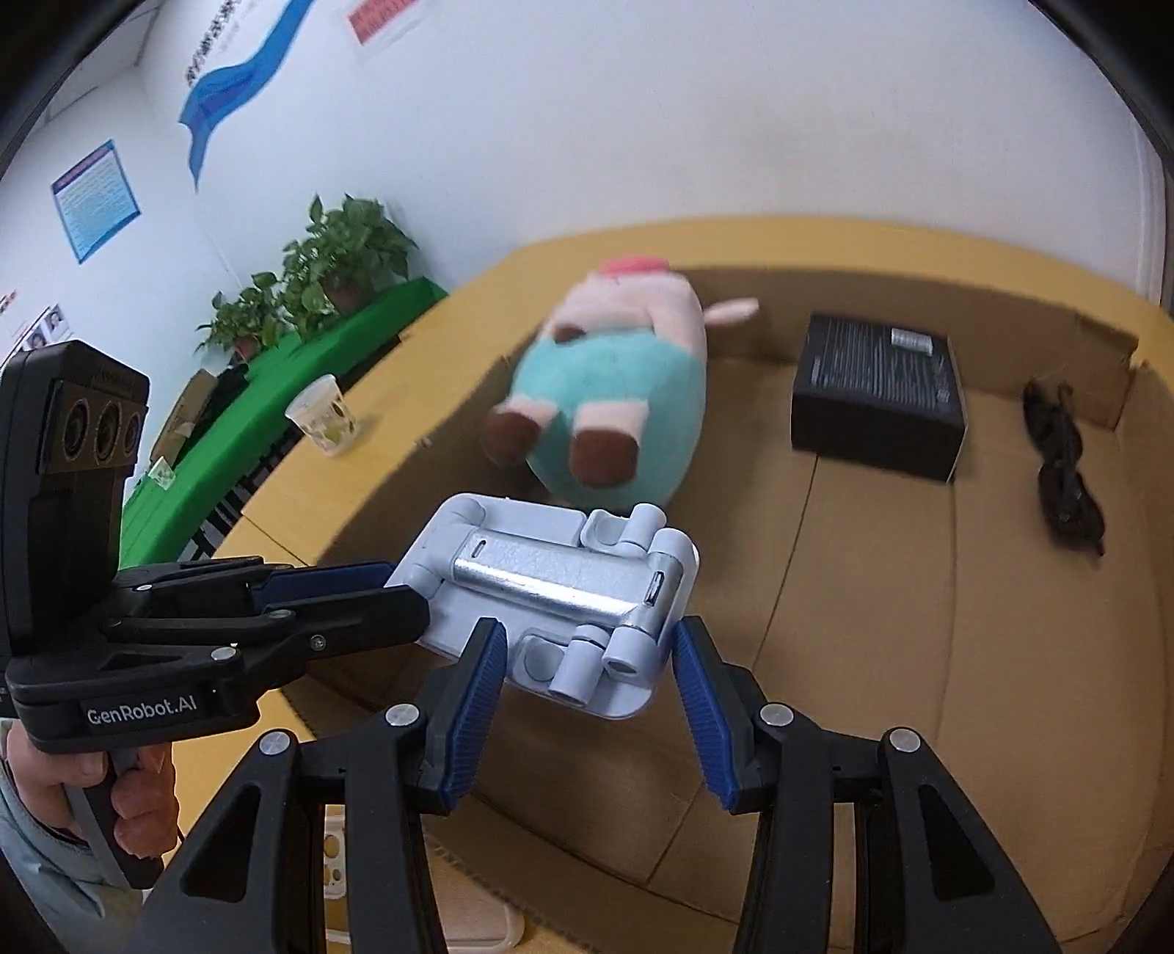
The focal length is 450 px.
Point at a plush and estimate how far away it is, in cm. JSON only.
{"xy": [605, 405], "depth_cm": 17.7}
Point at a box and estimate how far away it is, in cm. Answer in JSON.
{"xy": [878, 392], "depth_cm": 19.3}
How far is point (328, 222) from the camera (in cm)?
86.1
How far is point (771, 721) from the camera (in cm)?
7.3
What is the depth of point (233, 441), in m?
0.727
